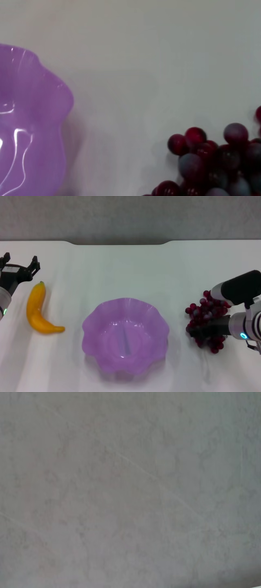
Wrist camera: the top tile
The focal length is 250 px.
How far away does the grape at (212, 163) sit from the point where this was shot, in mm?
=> approximately 183 mm
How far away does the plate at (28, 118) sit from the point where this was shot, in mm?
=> approximately 247 mm
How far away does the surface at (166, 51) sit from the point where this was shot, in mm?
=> approximately 326 mm
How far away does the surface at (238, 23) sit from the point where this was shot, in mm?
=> approximately 364 mm
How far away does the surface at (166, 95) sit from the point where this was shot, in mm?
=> approximately 281 mm
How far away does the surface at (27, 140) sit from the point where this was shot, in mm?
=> approximately 241 mm
